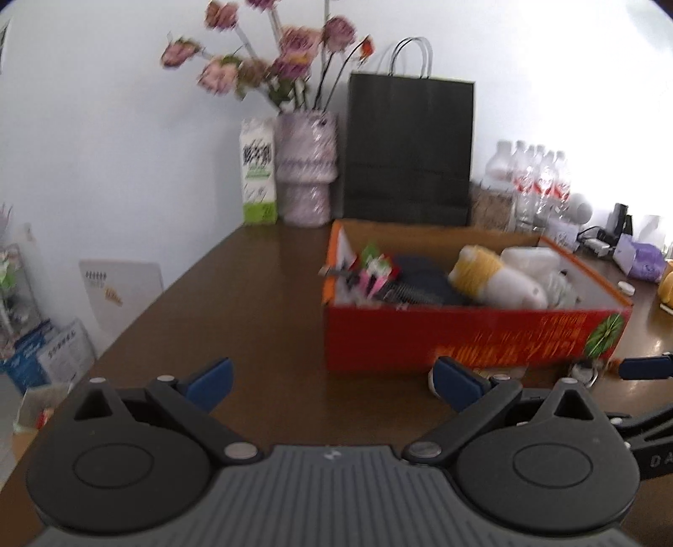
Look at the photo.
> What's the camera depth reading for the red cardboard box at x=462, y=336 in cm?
23.4
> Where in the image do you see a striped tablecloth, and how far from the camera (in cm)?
No striped tablecloth in view.
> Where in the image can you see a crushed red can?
Can't see any crushed red can.
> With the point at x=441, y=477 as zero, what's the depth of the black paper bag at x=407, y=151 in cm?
52.3
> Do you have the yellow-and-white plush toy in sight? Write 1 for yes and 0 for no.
1
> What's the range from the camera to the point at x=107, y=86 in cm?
63.1
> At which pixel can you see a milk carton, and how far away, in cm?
x=259, y=172, 63.2 cm
